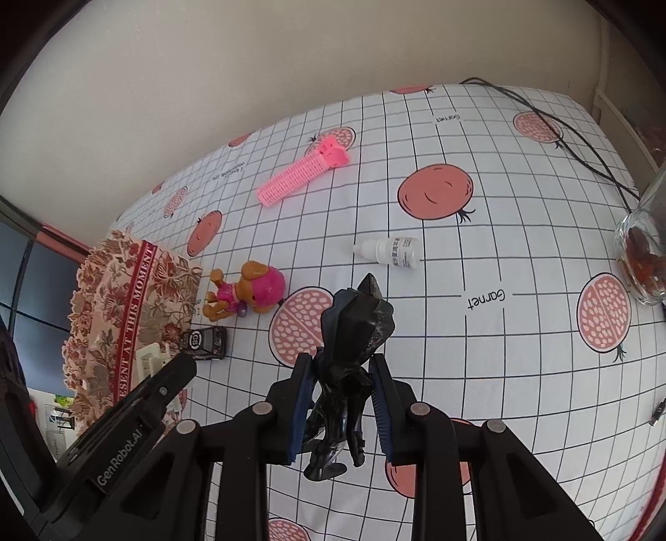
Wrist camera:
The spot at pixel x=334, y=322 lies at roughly four inches from the camera.
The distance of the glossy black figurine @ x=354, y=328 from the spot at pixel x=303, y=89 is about seventeen inches.
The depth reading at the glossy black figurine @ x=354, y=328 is four inches.
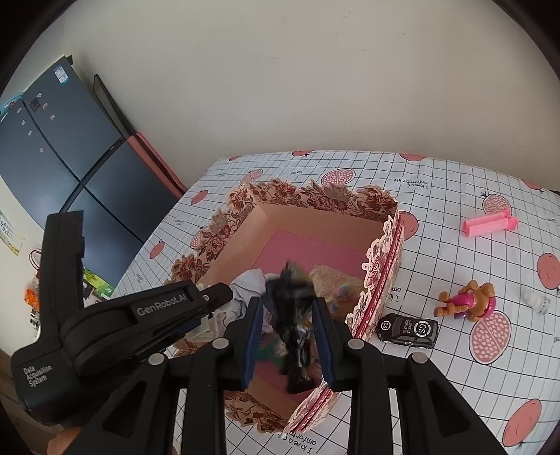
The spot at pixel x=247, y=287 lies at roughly ten inches from the camera.
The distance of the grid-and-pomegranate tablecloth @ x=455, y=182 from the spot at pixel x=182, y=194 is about sixty-eight inches.
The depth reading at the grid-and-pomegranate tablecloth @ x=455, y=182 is eleven inches.
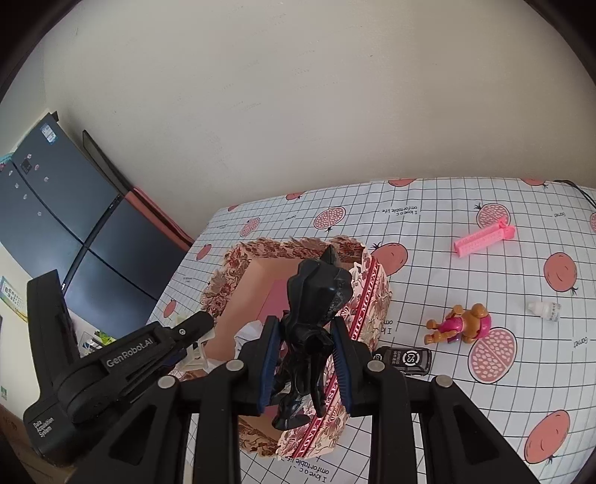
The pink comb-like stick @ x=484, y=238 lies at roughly ten inches from the camera.
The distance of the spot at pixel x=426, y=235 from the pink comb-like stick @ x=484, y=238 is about four inches.
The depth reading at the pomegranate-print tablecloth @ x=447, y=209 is thirteen inches.
